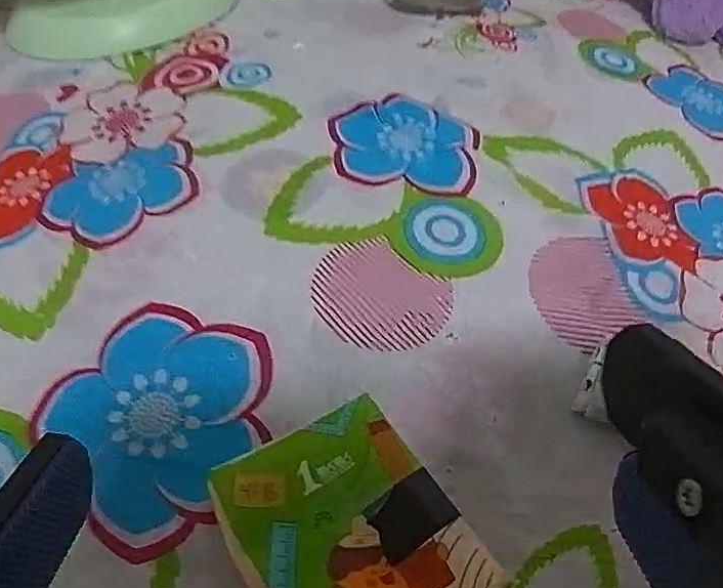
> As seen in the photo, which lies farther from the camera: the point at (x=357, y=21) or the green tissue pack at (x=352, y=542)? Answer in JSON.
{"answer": "point at (x=357, y=21)"}
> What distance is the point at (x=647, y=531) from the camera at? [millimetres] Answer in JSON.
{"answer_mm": 75}
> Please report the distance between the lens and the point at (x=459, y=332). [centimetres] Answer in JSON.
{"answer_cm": 23.3}
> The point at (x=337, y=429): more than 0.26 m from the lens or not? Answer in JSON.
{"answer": false}
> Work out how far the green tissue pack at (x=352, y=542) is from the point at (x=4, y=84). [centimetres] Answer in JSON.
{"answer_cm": 34.6}
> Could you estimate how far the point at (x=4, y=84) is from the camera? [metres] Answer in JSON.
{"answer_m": 0.337}
